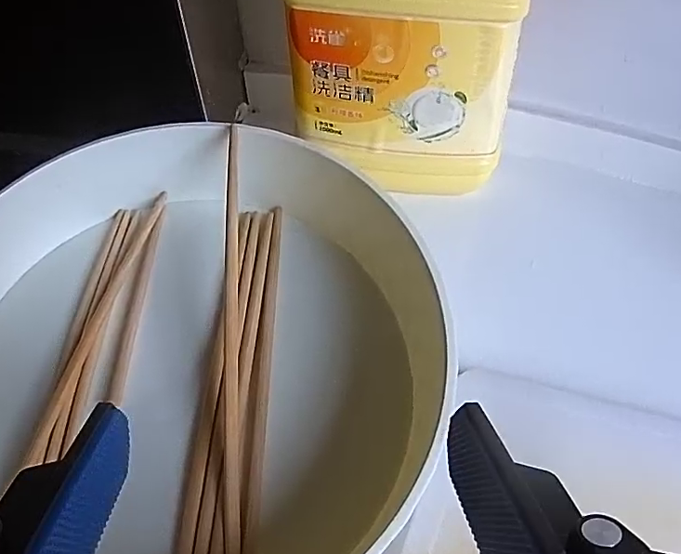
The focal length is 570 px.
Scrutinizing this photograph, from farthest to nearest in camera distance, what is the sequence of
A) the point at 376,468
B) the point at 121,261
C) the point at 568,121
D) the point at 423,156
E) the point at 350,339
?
the point at 568,121, the point at 423,156, the point at 121,261, the point at 350,339, the point at 376,468

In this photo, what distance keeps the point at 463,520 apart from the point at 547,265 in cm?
17.9

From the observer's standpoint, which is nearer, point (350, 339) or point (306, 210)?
point (350, 339)

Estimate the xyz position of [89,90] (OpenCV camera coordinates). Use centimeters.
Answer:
(-18.7, -14.2, 38.6)

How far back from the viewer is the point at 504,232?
1.235ft

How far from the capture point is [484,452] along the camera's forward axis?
0.319 ft

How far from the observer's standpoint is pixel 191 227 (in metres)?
0.349

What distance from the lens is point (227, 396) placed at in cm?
27.3

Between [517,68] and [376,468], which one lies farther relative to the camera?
[517,68]

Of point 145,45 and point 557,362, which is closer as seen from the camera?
point 557,362

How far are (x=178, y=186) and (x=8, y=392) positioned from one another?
0.167 metres

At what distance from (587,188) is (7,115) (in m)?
0.484

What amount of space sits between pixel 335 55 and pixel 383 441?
0.691 ft

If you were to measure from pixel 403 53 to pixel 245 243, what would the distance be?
14.5cm

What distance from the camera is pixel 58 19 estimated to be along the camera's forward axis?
0.335m

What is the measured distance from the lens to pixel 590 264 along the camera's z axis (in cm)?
36.0

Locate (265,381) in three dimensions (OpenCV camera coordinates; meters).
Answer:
(-0.038, 0.053, 0.284)

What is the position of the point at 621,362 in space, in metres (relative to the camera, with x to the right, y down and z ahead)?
(0.171, 0.051, 0.315)

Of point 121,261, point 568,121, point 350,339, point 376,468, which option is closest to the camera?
point 376,468

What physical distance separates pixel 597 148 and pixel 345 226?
8.60 inches

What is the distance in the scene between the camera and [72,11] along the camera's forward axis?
0.328 m

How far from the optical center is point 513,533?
3.22 inches

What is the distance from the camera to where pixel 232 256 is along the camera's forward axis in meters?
0.311
